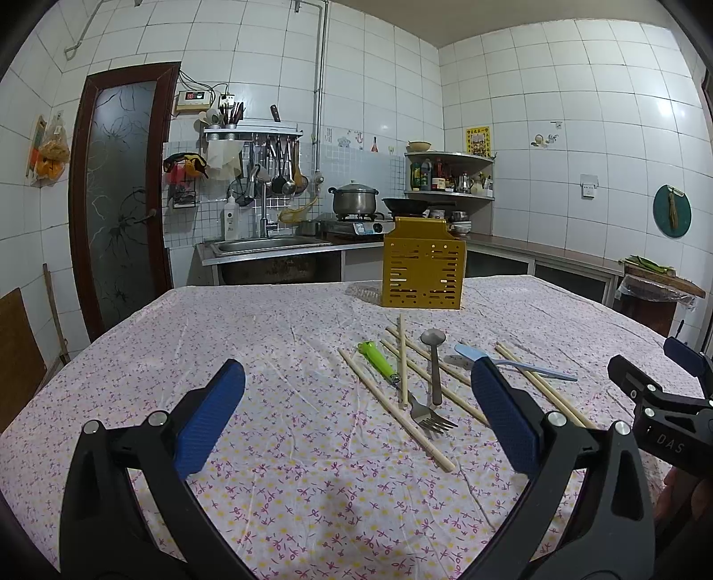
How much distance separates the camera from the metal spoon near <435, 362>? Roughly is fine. approximately 31 cm
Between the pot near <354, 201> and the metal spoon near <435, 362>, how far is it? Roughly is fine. approximately 127 cm
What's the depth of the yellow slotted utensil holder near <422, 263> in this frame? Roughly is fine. approximately 49 cm
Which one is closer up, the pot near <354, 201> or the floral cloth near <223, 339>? the floral cloth
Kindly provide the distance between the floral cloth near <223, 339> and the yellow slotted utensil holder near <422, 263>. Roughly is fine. approximately 36 cm
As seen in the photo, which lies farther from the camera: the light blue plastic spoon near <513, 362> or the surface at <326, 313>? the surface at <326, 313>
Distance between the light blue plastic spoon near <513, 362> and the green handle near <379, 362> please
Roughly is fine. approximately 17 cm
